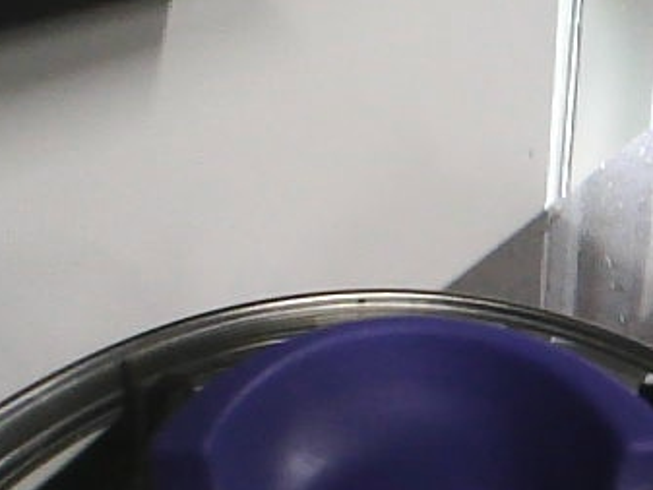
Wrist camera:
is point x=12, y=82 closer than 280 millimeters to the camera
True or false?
False.
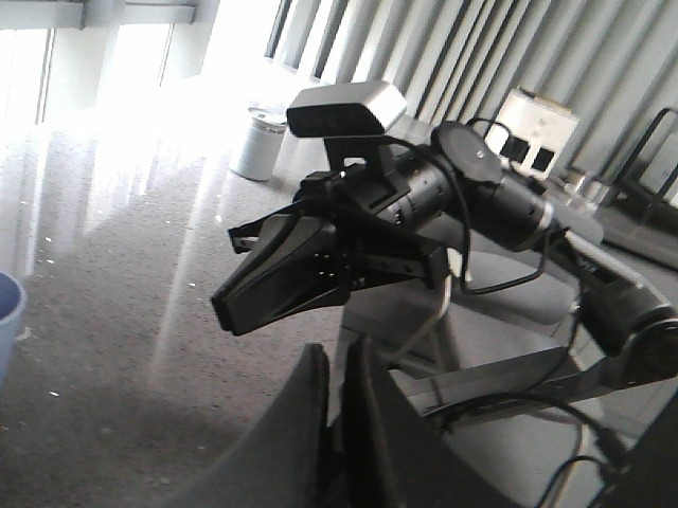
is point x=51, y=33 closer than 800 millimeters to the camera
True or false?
False.
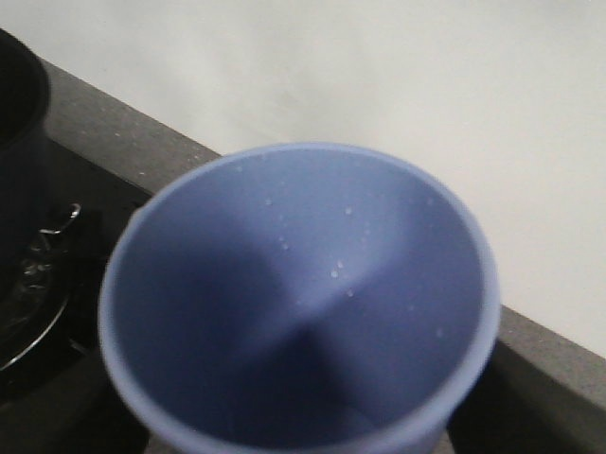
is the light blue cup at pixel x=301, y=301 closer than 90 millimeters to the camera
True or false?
False.
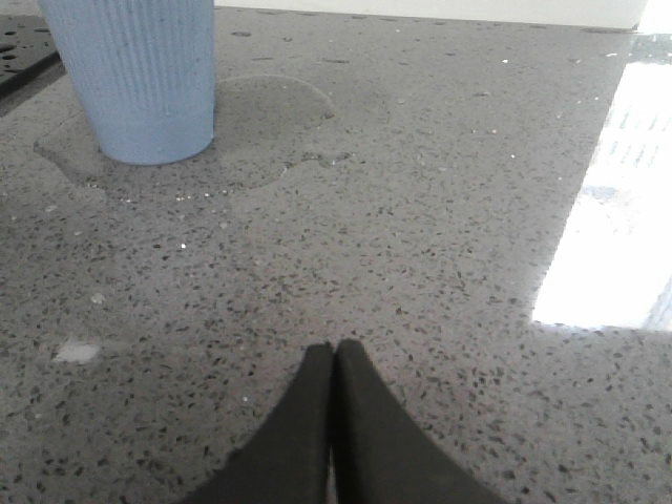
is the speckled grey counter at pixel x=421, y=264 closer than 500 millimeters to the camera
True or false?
True.
